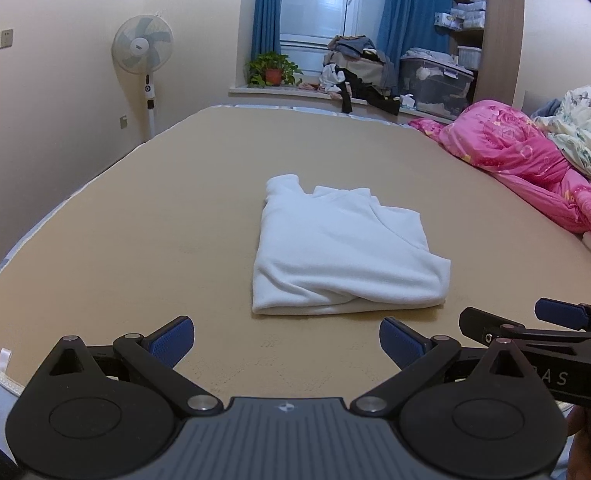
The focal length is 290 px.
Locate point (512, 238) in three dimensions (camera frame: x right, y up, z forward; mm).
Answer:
(502, 8, 527)

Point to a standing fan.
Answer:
(142, 50)

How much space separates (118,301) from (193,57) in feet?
6.55

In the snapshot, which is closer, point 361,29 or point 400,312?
point 400,312

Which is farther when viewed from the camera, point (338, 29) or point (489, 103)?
point (338, 29)

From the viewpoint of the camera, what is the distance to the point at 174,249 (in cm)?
37.8

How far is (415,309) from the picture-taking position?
32.4 cm

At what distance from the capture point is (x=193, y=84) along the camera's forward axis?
5.760 feet

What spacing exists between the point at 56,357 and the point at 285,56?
2.46 m

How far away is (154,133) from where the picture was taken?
181.2 centimetres

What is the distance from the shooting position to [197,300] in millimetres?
306

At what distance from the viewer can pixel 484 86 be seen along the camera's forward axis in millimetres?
1639

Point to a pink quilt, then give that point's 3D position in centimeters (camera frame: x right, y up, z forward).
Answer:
(527, 162), at (89.4, 30.8, 80.4)

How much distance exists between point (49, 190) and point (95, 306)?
144.7cm

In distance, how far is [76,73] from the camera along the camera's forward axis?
1.07m

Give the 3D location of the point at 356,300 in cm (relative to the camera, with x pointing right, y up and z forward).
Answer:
(6.8, -6.7, 31.2)

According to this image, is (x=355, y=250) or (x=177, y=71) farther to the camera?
(x=177, y=71)

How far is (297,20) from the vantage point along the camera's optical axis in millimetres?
2044

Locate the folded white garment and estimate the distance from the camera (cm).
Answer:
(343, 251), 33.5 cm

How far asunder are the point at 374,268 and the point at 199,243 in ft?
0.78
